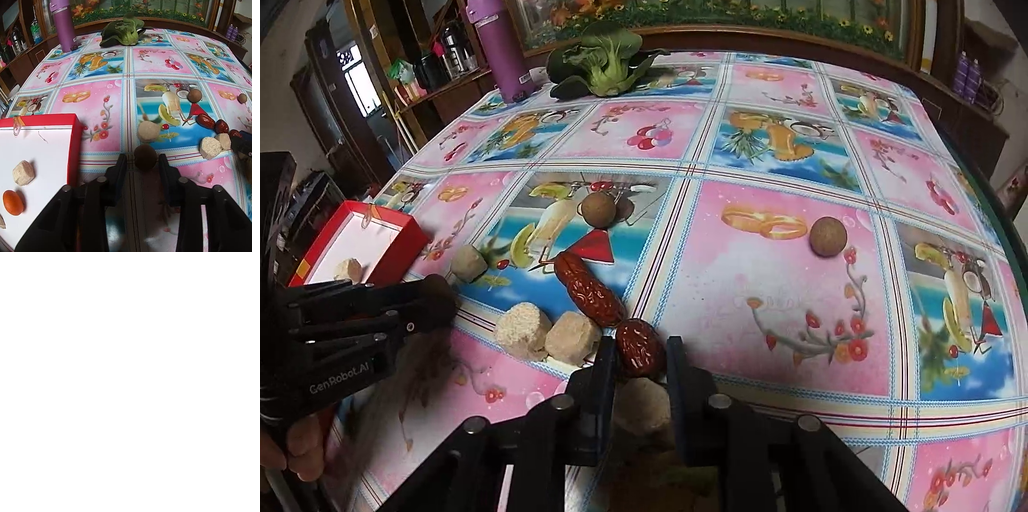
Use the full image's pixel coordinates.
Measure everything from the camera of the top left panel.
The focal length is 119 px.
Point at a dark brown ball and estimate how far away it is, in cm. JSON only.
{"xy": [145, 158], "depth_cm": 10.7}
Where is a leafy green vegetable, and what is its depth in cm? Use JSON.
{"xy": [124, 35], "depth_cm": 23.6}
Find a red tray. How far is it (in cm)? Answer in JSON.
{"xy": [73, 145], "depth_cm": 10.6}
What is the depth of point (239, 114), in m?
0.167
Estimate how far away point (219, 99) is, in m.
0.179
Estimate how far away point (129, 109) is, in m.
0.156
